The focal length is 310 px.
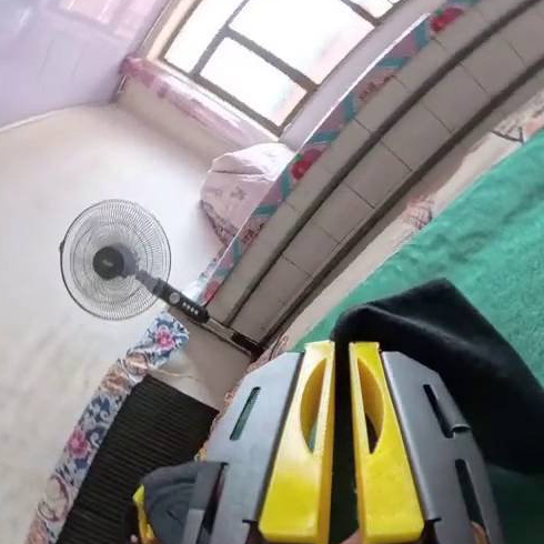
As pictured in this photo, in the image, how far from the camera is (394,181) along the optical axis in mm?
1673

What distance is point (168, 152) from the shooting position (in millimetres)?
4124

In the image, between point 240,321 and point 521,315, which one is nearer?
point 521,315

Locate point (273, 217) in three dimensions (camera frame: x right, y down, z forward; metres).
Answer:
(0.004, -0.337, 1.945)

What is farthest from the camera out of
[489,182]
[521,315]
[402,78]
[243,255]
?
[243,255]

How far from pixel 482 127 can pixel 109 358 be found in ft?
8.57

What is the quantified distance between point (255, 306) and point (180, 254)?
1228 mm

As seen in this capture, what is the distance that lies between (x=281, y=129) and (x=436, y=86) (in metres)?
3.05

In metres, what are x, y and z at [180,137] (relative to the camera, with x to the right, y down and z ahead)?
(-1.323, -1.901, 4.286)

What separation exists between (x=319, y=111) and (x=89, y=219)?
10.221 feet

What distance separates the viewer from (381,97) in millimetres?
1484

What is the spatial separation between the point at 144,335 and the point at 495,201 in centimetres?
209.5

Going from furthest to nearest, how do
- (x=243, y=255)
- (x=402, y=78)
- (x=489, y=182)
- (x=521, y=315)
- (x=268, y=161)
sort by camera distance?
(x=268, y=161) > (x=243, y=255) > (x=402, y=78) > (x=489, y=182) > (x=521, y=315)

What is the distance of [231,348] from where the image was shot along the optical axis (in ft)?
8.13

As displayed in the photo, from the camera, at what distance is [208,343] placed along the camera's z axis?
2.40m

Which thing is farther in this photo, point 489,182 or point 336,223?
point 336,223

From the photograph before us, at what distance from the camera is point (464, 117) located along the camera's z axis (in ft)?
4.60

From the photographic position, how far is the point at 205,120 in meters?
4.08

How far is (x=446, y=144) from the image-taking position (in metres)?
1.49

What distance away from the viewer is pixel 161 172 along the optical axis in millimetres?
3809

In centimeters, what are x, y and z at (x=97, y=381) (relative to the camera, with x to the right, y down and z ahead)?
(-115.9, 61.6, 181.2)

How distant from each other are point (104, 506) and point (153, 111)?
456.2 centimetres

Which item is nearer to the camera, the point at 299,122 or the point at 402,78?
the point at 402,78
